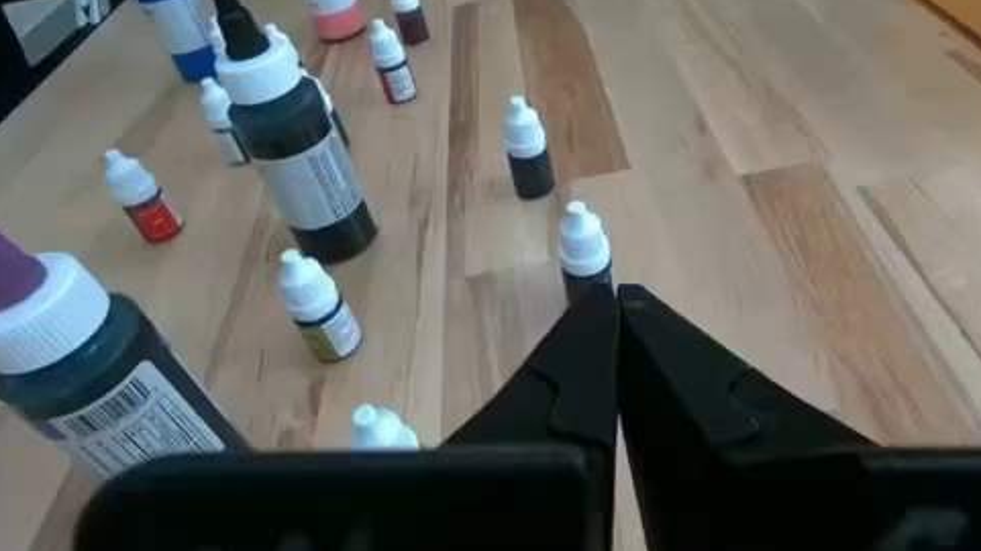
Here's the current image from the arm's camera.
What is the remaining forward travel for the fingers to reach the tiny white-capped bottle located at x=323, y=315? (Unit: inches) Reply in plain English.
Projected onto the approach axis, the distance from the fingertips to the tiny white-capped bottle located at x=323, y=315 comes to 4.2 in.

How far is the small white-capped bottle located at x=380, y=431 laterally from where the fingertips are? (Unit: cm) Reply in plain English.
The side offset from the fingertips to the small white-capped bottle located at x=380, y=431 works out to 5.7 cm left.

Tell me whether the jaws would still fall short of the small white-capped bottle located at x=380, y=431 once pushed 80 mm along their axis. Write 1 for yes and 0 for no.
0

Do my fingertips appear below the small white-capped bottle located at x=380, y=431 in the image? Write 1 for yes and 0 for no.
0.

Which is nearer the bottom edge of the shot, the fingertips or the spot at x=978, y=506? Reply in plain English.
The spot at x=978, y=506 is nearer the bottom of the shot than the fingertips.

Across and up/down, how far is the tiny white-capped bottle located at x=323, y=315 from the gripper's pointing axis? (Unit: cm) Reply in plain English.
To center the tiny white-capped bottle located at x=323, y=315 on the tool axis, the gripper moves 9.3 cm left and 6.5 cm down.

